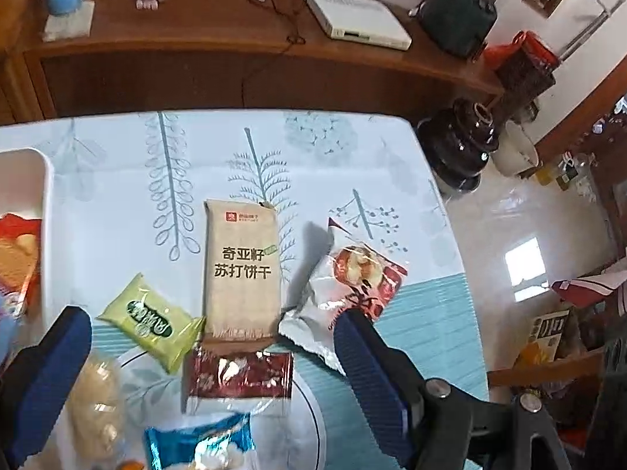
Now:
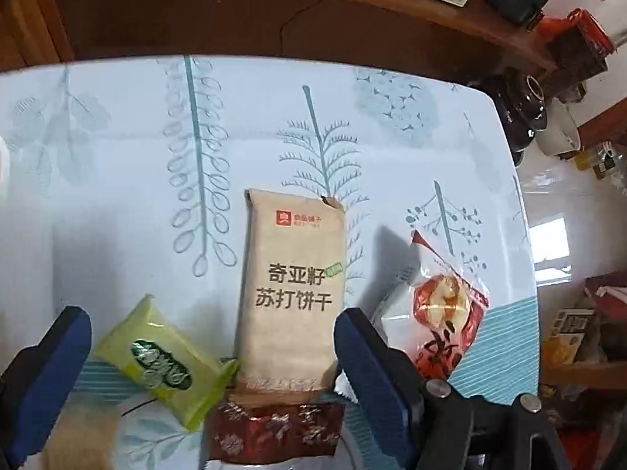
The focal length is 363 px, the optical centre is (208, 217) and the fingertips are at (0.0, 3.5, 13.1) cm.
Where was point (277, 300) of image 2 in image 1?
[230, 272]
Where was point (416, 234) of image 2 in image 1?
[331, 220]
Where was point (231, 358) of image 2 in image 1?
[201, 316]
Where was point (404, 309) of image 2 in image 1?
[327, 273]
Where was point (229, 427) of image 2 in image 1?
[202, 368]
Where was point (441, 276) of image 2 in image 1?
[353, 247]
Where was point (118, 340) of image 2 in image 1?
[117, 304]
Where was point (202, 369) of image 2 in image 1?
[179, 322]
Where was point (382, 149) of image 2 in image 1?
[308, 169]
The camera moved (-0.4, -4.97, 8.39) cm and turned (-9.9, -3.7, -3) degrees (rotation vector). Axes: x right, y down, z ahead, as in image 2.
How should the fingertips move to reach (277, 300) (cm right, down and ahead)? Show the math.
Match in image 1: (230, 272)
Lens distortion: small
With the camera's turn undone = (230, 272) rotated by (9.9, 3.7, 3) degrees = (252, 211)
Parallax in y = 211 - 300 = -89 px
Pixels from centre = 211 - 217 = -6 px
Depth = (focal length * move down - pixels from centre * move ahead) / parallax = (363 * (-4.97) - (-6) * 8.39) / (-89) = (-1804.11 - (-50.34)) / (-89) = -1753.77 / (-89) = 19.7 cm
Right of the camera ≈ 3.9 cm
Down from the camera ≈ 4.6 cm
From the fingertips = (right, down, depth) - fingertips = (3.9, 4.6, 19.7) - (0.0, 3.5, 13.1) = (3.9, 1.1, 6.6) cm
If I closed now, would that point be between the fingertips? no
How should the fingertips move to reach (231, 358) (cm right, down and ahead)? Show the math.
Match in image 1: (201, 316)
Lens distortion: small
With the camera's turn undone = (201, 316) rotated by (9.9, 3.7, 3) degrees = (221, 251)
Parallax in y = 251 - 358 = -107 px
Pixels from centre = 251 - 217 = 34 px
Depth = (focal length * move down - pixels from centre * move ahead) / parallax = (363 * (-4.97) - 34 * 8.39) / (-107) = (-1804.11 - 285.26) / (-107) = -2089.37 / (-107) = 19.5 cm
Right of the camera ≈ 1.3 cm
Down from the camera ≈ 8.0 cm
From the fingertips = (right, down, depth) - fingertips = (1.3, 8.0, 19.5) - (0.0, 3.5, 13.1) = (1.3, 4.5, 6.4) cm
If I closed now, would that point be between the fingertips? no
